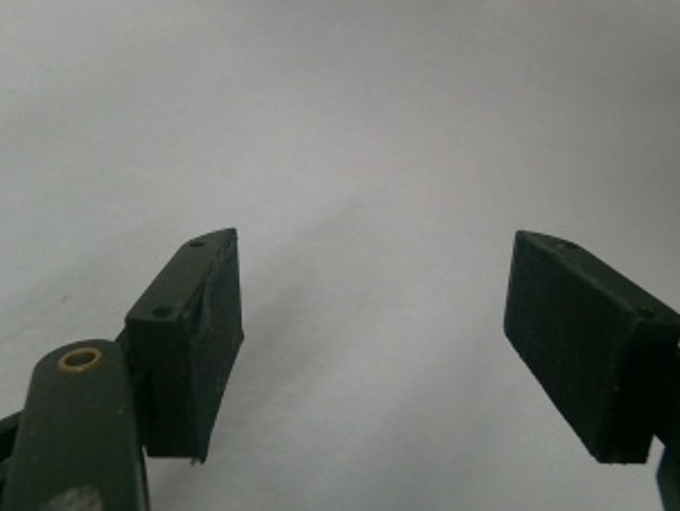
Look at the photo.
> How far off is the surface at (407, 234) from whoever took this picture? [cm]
16.2
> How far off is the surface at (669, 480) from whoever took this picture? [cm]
6.6
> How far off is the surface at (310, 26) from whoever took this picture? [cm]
18.4
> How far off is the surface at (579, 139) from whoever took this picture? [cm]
20.2
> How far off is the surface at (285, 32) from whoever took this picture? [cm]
18.0
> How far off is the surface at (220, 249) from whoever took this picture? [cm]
9.1
